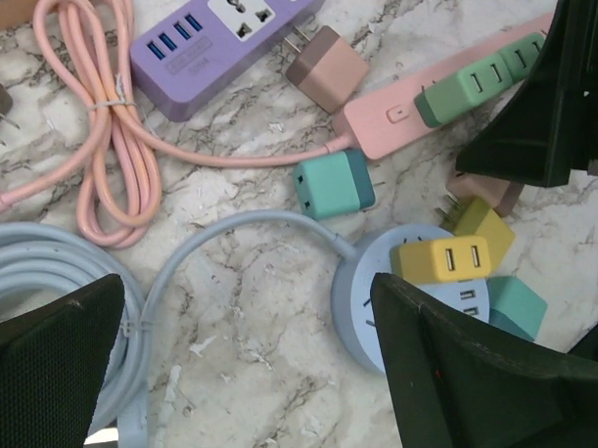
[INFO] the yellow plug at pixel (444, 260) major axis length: 5.6 cm
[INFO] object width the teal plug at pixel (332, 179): 5.0 cm
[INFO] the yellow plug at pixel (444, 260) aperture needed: 2.4 cm
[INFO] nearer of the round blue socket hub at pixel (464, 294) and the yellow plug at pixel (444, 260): the yellow plug
